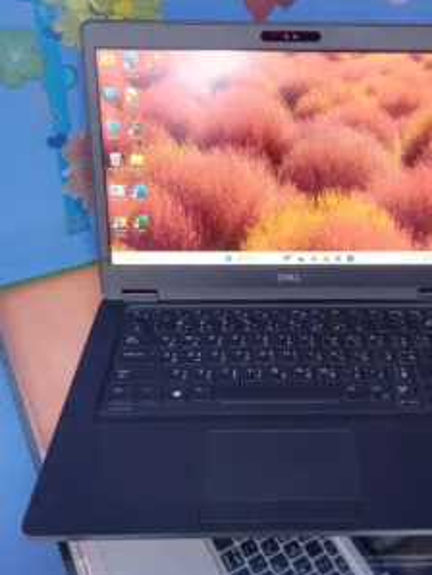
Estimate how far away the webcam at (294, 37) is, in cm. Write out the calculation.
Opposite edges: (260, 36), (321, 36)
Physical size ~ 4.8 cm
Size in pixels = 321 - 260 = 61 px
Focal length ~ 580 px
Distance from the camera = focal length * physical size / size in pixels = 580 * 4.8 / 61 = 45.6 cm
